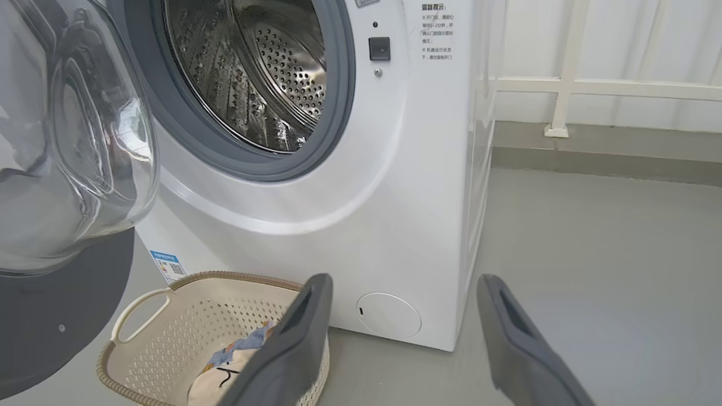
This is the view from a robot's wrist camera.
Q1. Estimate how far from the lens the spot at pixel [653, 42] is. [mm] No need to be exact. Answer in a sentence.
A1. The distance between the camera and the spot at pixel [653, 42] comes out to 875 mm.

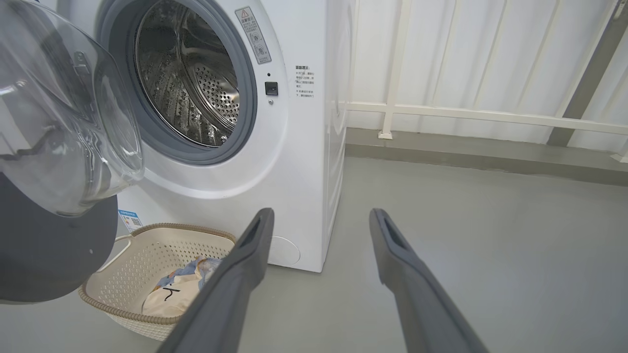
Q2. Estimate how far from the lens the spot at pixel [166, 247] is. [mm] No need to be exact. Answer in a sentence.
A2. The distance between the camera and the spot at pixel [166, 247] comes out to 596 mm.

